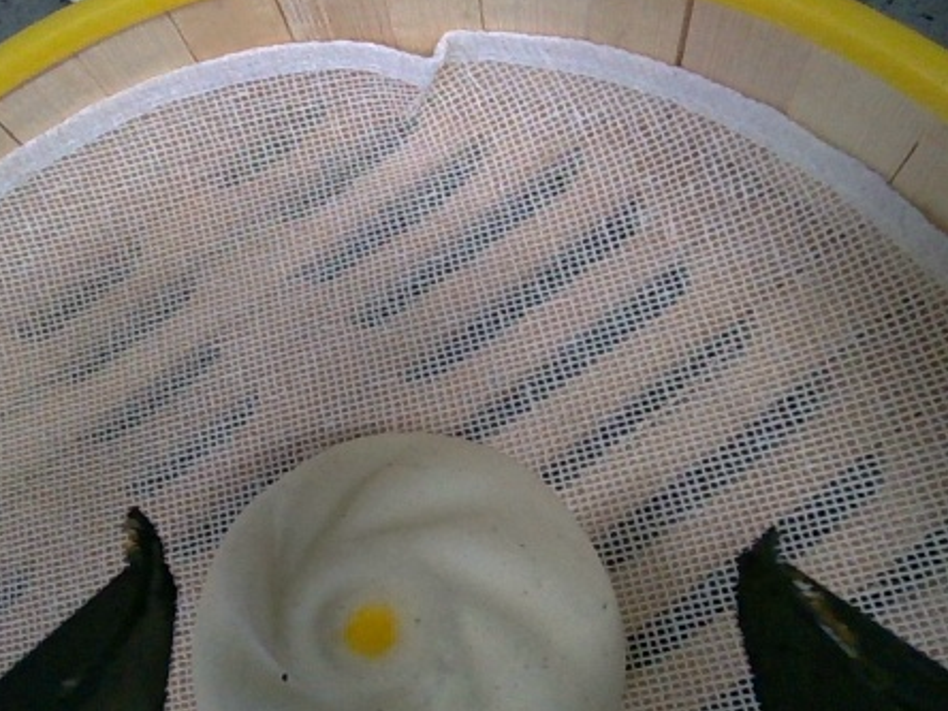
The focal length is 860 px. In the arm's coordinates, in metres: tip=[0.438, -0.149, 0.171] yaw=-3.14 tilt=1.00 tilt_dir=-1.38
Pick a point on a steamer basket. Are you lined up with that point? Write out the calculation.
Steamer basket: pixel (878, 92)
Where the gripper would land if lowered straight down: (443, 578)
Error right in the picture ≈ 0.058 m
Error up in the picture ≈ 0.058 m
Picture right, in the arm's axes = (cos(yaw), sin(yaw)) = (cos(-3.14), sin(-3.14)) = (-1.000, -0.002)
Picture up, in the arm's axes = (-sin(yaw), cos(yaw)) = (0.002, -1.000)
Move = error right × picture right + error up × picture up = 0.058 × (-1.000, -0.002) + 0.058 × (0.002, -1.000) = (-0.058, -0.058) m
New position = tip + move = (0.438, -0.149) + (-0.058, -0.058) = (0.380, -0.207) m
Distance to move = √((-0.058)² + (-0.058)²) = 0.082 m
Lined up (within 0.02 m)? 0.082 ≥ 0.02, so no
